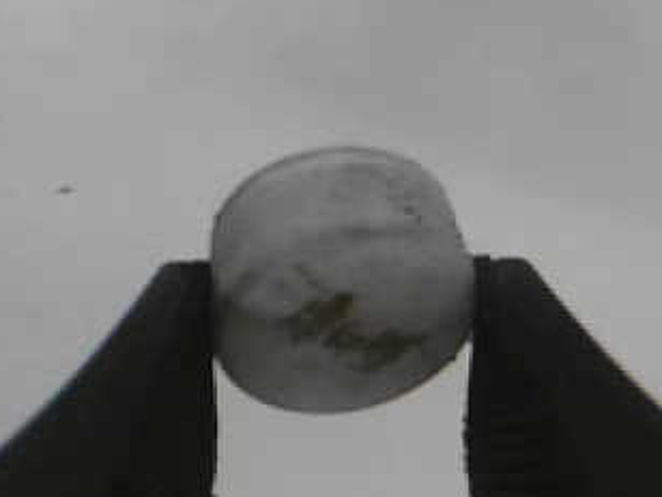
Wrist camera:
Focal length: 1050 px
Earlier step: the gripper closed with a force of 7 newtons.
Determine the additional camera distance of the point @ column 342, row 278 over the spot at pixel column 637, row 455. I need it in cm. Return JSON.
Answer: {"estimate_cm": 3.1}
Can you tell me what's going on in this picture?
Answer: A rounded, greyish-white object with brownish markings is held between two dark gripper fingers against a plain pale grey background.
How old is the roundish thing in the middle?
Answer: I can't tell its age from a photo.
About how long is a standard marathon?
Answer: About 42.2 kilometres
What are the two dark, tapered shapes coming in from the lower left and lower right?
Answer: They are the fingers of the gripper.
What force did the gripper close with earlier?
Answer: 7 newtons
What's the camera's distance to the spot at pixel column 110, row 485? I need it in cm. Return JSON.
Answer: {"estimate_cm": 7.9}
